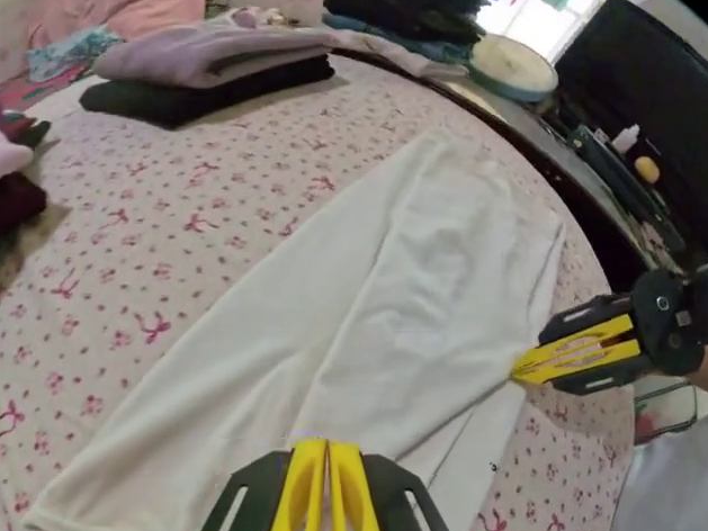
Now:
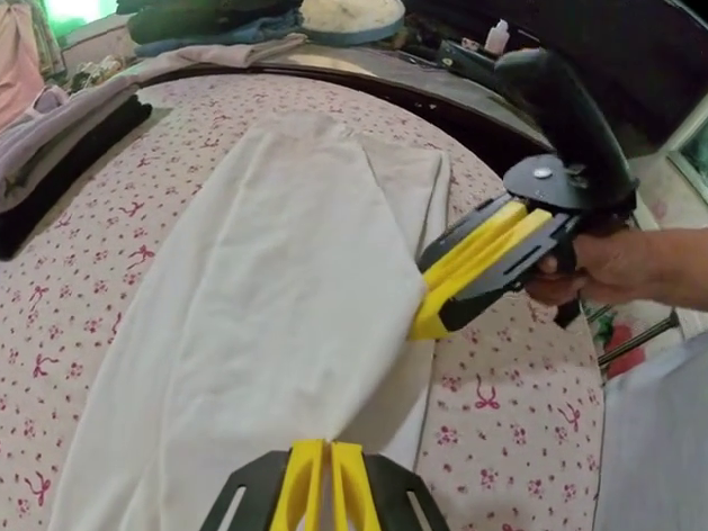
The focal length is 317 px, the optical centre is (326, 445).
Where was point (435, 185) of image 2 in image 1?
[554, 242]
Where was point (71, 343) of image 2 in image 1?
[237, 219]
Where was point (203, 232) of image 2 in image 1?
[386, 192]
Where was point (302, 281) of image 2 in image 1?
[460, 266]
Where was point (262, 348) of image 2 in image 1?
[424, 299]
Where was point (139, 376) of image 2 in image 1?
[308, 272]
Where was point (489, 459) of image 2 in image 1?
[556, 457]
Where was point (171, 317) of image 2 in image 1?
[349, 242]
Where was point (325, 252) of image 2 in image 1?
[479, 254]
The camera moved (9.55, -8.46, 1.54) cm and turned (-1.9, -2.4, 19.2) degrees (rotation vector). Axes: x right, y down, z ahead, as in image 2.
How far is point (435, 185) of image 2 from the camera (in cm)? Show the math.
Same point in image 1: (554, 242)
Lens distortion: too large to triangulate
Depth by eye ~ 28.5 cm
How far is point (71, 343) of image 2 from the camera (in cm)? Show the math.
Same point in image 1: (237, 219)
Lens distortion: too large to triangulate
Depth by eye ~ 22.1 cm
